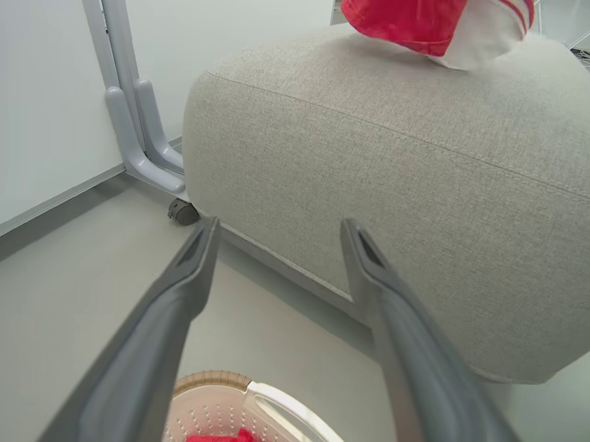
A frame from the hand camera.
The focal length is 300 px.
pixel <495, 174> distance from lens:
26 centimeters
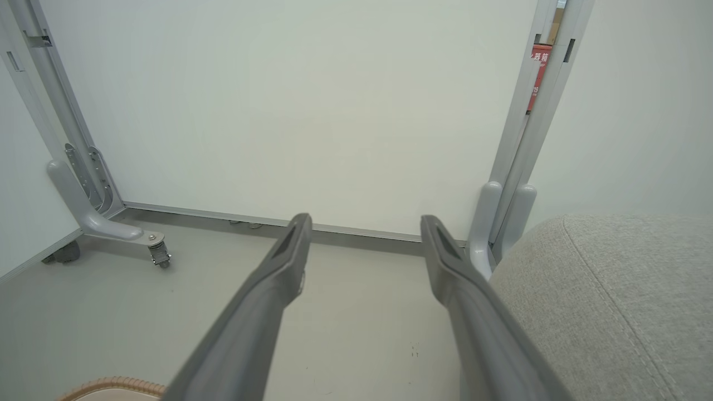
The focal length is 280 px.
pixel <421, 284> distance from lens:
61 centimeters
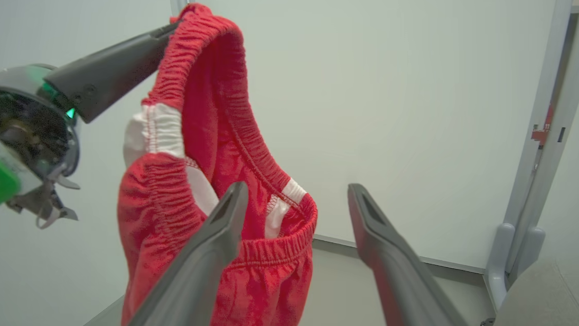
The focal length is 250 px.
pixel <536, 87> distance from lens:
55 centimeters
